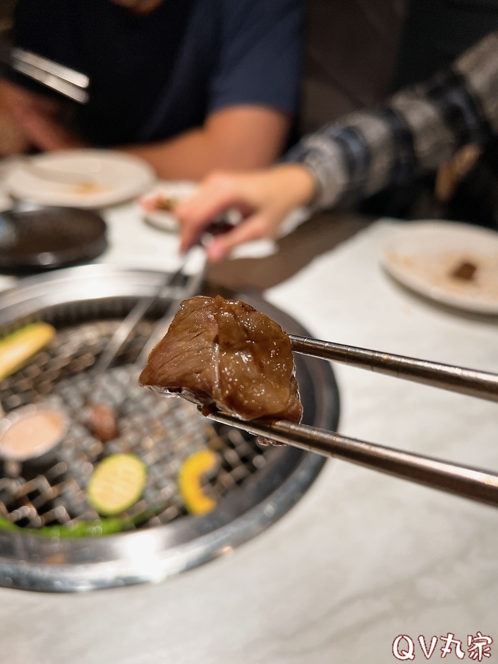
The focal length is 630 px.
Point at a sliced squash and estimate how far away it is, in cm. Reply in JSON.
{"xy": [117, 484], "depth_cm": 45.3}
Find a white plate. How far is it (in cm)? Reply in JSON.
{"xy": [91, 185], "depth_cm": 76.6}
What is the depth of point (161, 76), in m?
0.884
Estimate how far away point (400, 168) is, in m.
0.719
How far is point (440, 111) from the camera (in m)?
0.689
